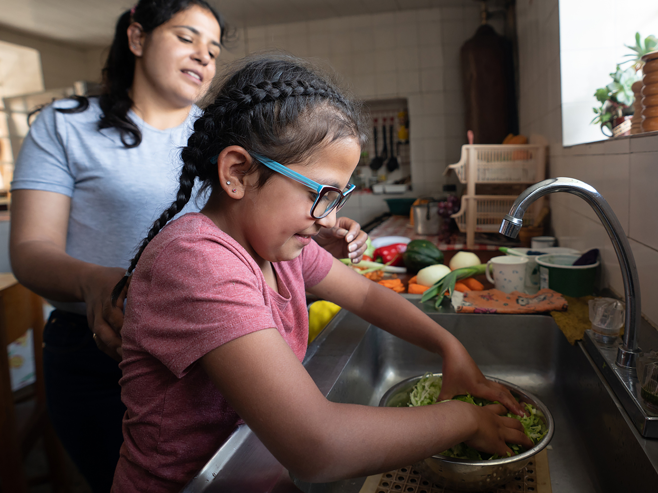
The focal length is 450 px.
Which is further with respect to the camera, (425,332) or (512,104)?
(512,104)

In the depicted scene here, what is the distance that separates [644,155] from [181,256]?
3.37 feet

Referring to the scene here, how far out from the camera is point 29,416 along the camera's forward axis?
2026mm

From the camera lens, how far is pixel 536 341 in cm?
122

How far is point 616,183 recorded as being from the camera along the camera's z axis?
1.21 m

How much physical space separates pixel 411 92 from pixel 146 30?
151 inches

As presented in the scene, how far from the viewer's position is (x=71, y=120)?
112 centimetres

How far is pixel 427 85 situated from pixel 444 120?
0.39 metres

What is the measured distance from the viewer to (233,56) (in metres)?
5.20

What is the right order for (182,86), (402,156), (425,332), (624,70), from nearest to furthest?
(425,332) < (182,86) < (624,70) < (402,156)

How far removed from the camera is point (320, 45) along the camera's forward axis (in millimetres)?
4844

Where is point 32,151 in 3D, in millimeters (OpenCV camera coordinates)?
(-710, -229, 1082)

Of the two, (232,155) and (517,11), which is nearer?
(232,155)

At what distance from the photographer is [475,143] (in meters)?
4.00

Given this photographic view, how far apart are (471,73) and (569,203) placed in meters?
2.55

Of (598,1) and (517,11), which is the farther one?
(517,11)

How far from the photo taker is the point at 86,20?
15.0 feet

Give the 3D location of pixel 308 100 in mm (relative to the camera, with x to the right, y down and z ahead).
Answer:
(-31, -217, 668)

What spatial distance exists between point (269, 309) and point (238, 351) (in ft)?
0.24

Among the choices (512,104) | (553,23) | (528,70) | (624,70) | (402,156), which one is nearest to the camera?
(624,70)

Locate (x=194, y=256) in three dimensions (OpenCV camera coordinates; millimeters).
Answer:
(-166, 12, 559)

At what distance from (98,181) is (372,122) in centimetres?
417

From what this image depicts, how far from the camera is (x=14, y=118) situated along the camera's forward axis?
17.3 feet
